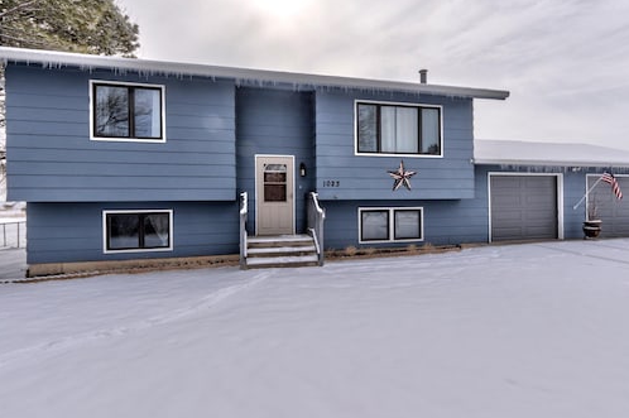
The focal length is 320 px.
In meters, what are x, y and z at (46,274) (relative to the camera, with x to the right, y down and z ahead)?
(-5.65, 1.38, 7.37)

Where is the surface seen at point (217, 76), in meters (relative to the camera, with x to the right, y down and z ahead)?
(-2.14, -2.98, 7.41)

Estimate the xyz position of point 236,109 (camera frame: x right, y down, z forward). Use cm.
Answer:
(-195, -255, 838)

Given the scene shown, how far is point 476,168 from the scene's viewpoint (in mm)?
9955

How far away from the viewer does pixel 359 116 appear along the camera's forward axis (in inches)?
333

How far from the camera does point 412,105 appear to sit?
8.60 m

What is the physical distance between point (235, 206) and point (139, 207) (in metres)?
2.13

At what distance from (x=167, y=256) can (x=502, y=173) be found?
9995 millimetres

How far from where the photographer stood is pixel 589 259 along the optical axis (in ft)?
24.3

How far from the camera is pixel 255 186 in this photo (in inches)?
336

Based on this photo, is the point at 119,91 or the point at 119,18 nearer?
the point at 119,91

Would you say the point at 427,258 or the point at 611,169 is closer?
the point at 427,258

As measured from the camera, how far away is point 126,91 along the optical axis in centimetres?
741

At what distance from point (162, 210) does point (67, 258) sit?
6.95 ft

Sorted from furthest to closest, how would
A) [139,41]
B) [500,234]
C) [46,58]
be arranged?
[139,41] → [500,234] → [46,58]

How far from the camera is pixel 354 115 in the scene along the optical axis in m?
8.31

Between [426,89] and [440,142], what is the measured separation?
1511mm

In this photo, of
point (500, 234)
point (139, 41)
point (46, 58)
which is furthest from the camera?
point (139, 41)

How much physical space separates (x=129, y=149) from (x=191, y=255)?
2.74 meters

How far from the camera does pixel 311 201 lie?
8.42 metres

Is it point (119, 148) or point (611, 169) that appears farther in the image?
point (611, 169)

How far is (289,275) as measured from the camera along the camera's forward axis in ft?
21.8

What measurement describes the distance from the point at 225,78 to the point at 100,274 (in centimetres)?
508
